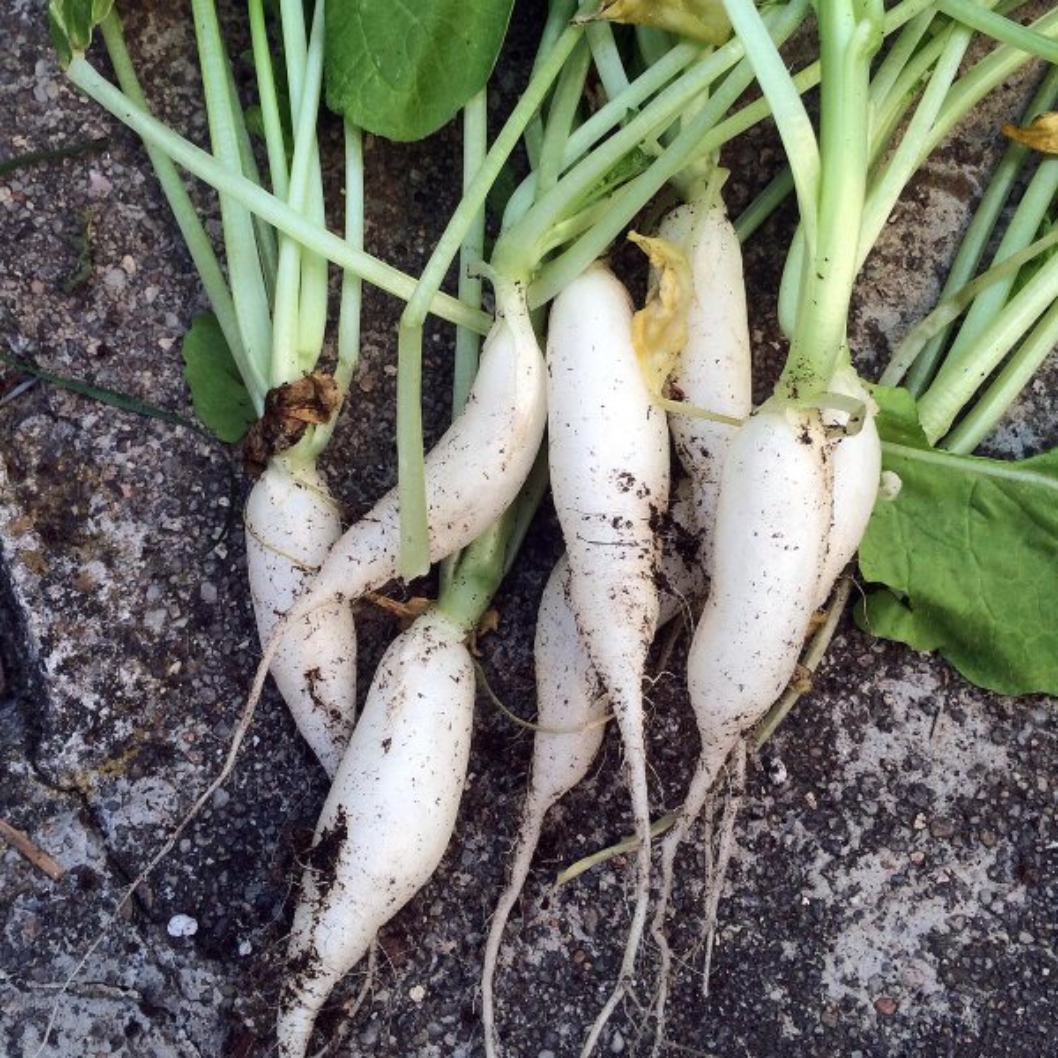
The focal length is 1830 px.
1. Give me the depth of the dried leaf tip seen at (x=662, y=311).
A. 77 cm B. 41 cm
B.
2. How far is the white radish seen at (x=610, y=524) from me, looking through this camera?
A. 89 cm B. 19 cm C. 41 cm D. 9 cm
C.
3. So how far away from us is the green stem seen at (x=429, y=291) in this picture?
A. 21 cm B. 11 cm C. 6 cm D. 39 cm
D.
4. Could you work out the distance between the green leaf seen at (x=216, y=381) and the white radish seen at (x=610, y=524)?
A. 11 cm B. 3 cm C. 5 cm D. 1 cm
A.
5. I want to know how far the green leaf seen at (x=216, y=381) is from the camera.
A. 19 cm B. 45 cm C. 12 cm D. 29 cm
B.
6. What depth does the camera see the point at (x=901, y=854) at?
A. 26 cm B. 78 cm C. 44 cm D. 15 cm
C.
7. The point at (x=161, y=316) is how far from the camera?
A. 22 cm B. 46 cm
B.
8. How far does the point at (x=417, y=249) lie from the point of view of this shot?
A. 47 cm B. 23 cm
A.
